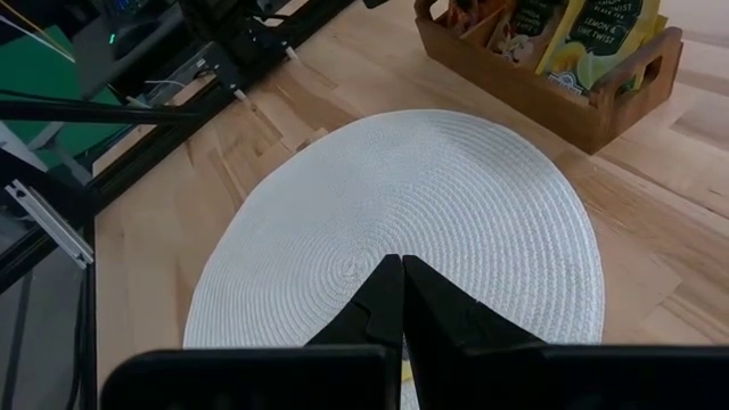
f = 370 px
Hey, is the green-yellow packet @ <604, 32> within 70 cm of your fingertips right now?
Yes.

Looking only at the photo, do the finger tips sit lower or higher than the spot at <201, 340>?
Higher.

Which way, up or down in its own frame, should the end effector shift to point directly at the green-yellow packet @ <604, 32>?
Up.

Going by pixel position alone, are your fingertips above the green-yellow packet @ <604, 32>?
No.

